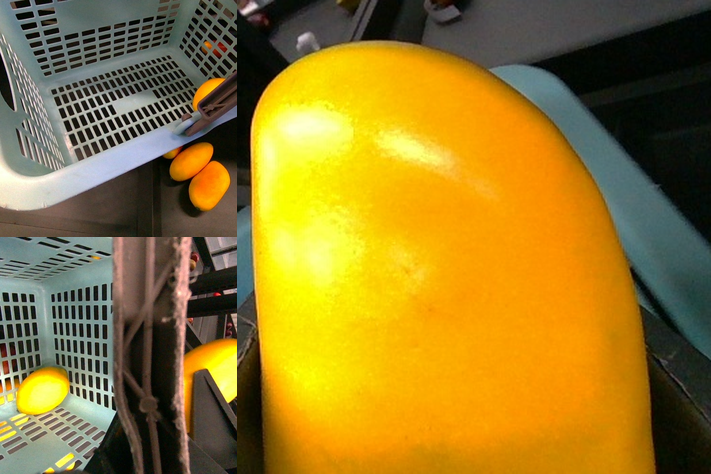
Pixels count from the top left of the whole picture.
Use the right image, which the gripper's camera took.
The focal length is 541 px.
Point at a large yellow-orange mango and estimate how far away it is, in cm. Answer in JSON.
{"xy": [425, 253], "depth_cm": 6.6}
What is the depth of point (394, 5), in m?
1.23
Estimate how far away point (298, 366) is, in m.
0.07
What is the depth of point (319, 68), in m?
0.08
